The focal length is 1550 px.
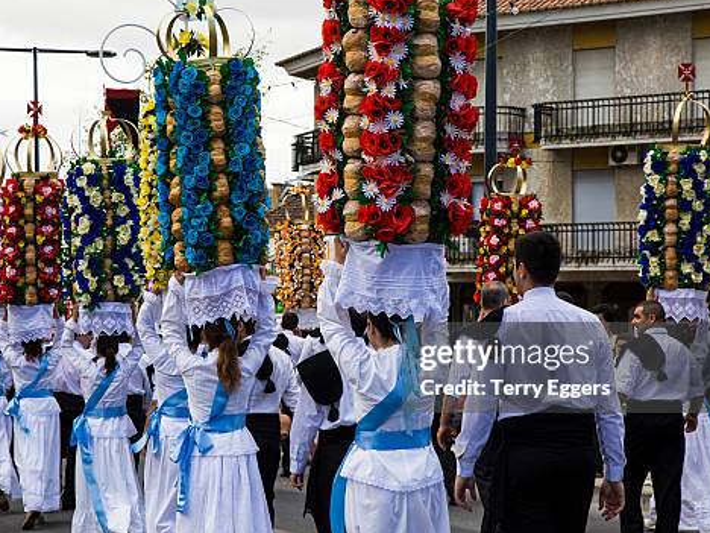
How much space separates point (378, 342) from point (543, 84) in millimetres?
31317

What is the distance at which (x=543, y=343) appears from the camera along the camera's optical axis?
8.25 meters

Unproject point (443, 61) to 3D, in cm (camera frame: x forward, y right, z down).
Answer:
(871, 50, -115)

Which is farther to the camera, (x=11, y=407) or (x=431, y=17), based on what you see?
(x=11, y=407)

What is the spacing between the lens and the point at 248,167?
11.0 meters

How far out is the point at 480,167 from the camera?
38706mm

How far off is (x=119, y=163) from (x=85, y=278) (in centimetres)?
121

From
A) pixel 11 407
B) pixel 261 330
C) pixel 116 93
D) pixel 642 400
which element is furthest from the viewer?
pixel 116 93

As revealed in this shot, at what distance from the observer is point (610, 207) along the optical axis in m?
38.2

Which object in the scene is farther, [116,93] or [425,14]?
[116,93]

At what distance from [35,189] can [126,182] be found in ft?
6.81

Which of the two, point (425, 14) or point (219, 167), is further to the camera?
point (219, 167)

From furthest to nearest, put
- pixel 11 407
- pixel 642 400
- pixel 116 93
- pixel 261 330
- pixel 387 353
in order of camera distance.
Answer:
pixel 116 93
pixel 11 407
pixel 642 400
pixel 261 330
pixel 387 353

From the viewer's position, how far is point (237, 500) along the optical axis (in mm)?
10065

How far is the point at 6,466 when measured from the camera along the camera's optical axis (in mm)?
16825

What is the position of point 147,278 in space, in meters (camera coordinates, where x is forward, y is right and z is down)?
(12.42, -1.67, 0.10)

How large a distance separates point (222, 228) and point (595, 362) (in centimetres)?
339

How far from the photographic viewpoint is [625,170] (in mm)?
37787

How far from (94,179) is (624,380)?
5.35 meters

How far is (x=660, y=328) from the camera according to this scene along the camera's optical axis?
43.8ft

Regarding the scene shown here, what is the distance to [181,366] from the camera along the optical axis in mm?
10281

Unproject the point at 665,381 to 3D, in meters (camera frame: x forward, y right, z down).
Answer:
(13.12, 2.62, 0.97)

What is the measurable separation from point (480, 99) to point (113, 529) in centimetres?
3066
